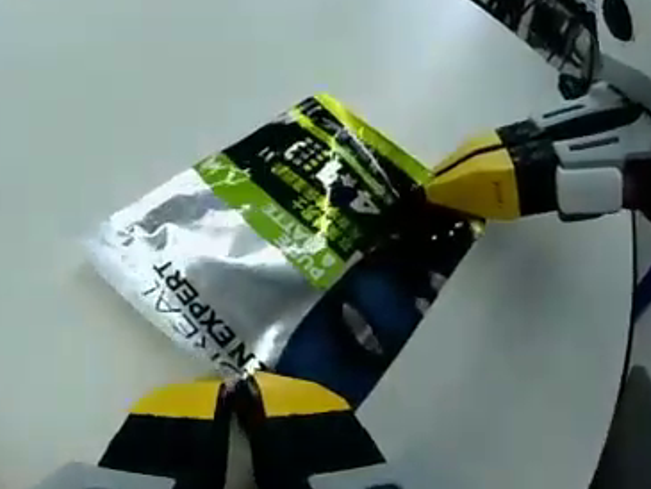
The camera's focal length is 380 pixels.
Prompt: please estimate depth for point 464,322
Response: 0.171 m

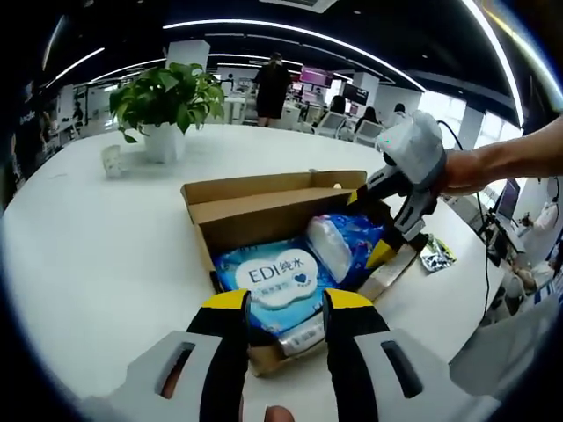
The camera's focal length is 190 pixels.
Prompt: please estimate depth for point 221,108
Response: 0.493 m

